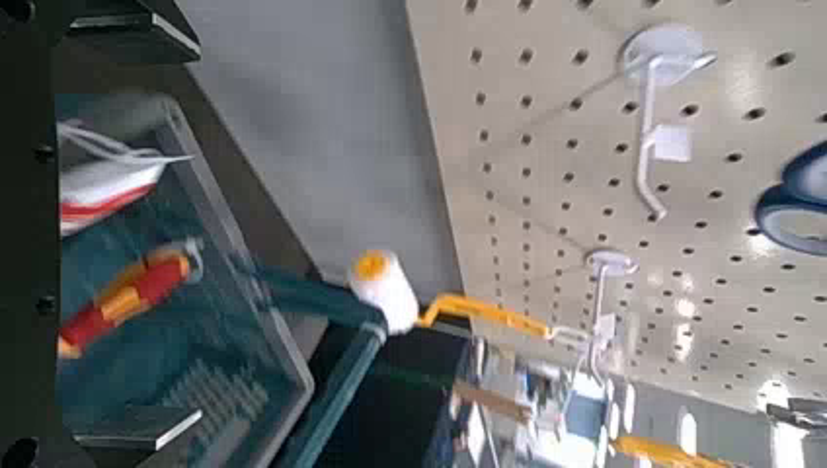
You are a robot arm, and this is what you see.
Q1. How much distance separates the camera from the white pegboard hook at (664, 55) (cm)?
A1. about 20.7 centimeters

